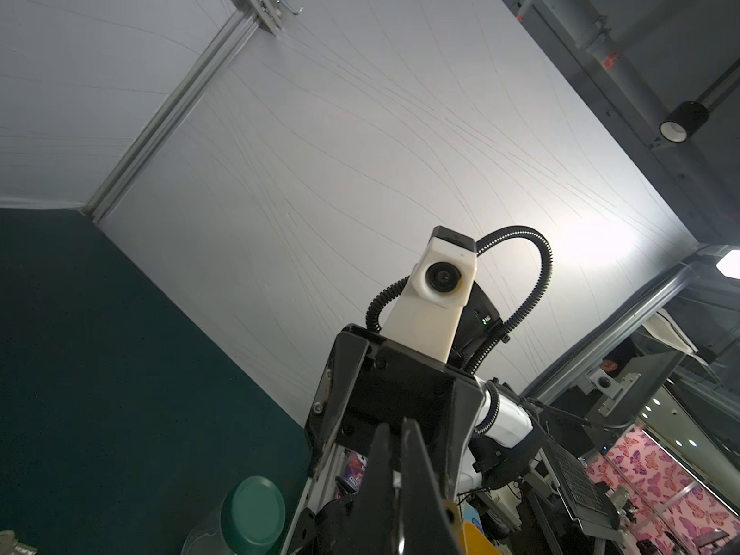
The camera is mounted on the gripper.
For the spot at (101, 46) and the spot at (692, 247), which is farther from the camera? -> the spot at (692, 247)
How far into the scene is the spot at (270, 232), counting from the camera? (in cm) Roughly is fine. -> around 75cm
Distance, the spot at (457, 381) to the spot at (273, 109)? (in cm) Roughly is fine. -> around 71cm
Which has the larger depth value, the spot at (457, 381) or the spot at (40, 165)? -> the spot at (40, 165)
